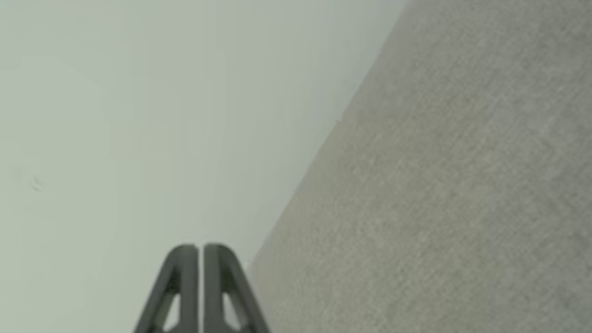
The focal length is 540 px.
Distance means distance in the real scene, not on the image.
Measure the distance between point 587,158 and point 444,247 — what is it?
7.1 centimetres

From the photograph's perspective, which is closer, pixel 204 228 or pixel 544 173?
pixel 544 173

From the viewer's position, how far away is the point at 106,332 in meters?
0.815

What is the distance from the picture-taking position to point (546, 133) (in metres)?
0.236

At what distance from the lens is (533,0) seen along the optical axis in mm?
278

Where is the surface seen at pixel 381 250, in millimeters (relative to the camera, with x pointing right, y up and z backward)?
(47, -47, -310)

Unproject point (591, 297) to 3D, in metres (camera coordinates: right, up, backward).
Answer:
(0.096, -0.044, -0.192)

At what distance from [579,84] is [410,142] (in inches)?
4.19

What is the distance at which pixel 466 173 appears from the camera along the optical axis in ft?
0.881

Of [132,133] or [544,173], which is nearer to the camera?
[544,173]

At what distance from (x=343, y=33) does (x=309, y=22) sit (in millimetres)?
40

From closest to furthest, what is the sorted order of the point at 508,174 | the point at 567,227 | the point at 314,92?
the point at 567,227
the point at 508,174
the point at 314,92

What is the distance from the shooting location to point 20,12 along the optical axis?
582 mm

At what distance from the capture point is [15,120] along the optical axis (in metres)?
0.629

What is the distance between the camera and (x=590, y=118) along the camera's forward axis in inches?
8.66

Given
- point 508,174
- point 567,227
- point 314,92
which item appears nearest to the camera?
point 567,227

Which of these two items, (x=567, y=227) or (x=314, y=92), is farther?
(x=314, y=92)

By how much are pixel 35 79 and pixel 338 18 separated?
35.5 centimetres

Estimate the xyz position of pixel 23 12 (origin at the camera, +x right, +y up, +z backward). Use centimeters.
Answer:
(-30.2, 17.4, -58.2)

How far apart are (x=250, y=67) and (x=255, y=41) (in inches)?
1.19

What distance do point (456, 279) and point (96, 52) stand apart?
0.503 metres

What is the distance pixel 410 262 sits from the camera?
0.919ft

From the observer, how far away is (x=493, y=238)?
23.8 centimetres
